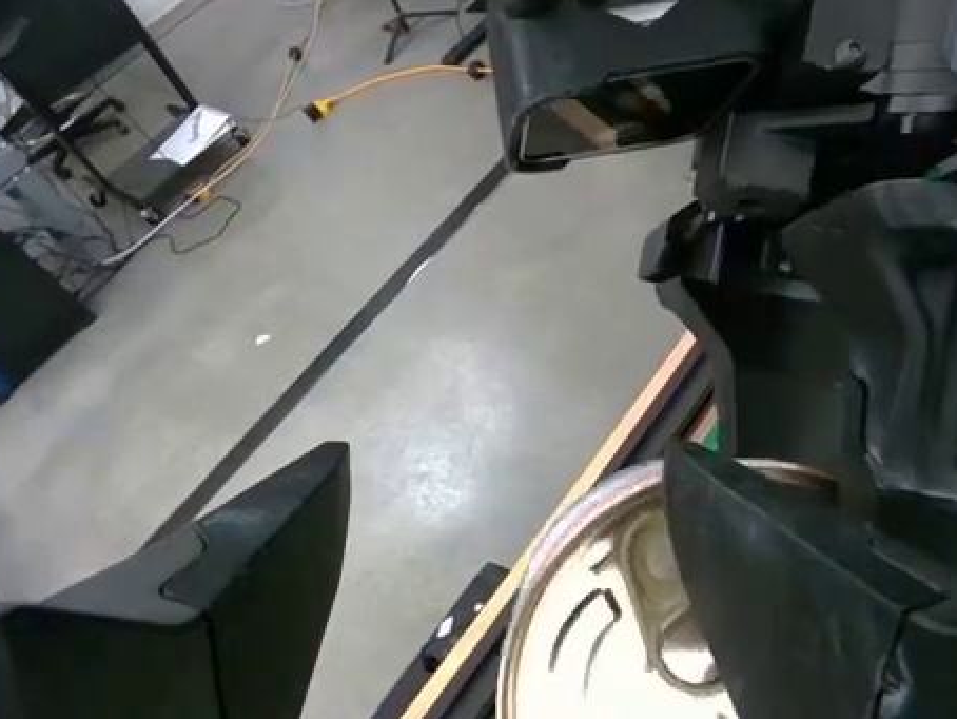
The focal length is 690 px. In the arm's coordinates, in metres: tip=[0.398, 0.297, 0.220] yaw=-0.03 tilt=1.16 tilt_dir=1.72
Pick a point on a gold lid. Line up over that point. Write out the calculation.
Gold lid: at (614, 618)
Spot straight below the gripper: (614, 636)
Error right in the picture ≈ 0.001 m
Error up in the picture ≈ 0.004 m
Picture right, in the arm's axes = (cos(yaw), sin(yaw)) = (cos(-0.03), sin(-0.03)) = (1.000, -0.030)
Picture up, in the arm's axes = (-sin(yaw), cos(yaw)) = (0.030, 1.000)
Move = error right · picture right + error up · picture up = 0.001 · (1.000, -0.030) + 0.004 · (0.030, 1.000) = (0.001, 0.004) m
Target = tip + move = (0.398, 0.297) + (0.001, 0.004) = (0.399, 0.301) m
Distance to move = √(0.001² + 0.004²) = 0.004 m
Lined up before the move (within 0.02 m)? 0.004 < 0.02, so yes
